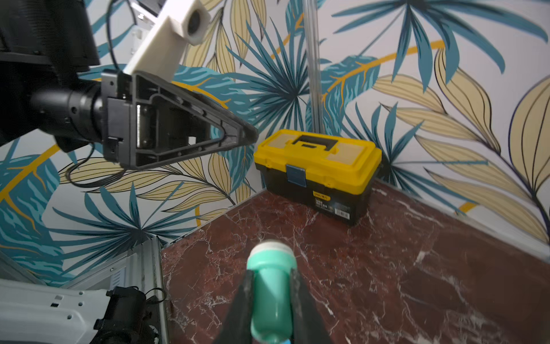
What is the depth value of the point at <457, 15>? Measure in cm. I'd say 39.1 centimetres.
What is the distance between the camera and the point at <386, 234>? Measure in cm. About 50.5 centimetres from the camera.
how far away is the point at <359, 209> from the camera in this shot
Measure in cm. I'd estimate 51.8 centimetres.
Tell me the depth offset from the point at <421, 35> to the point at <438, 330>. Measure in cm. -10.8 centimetres.
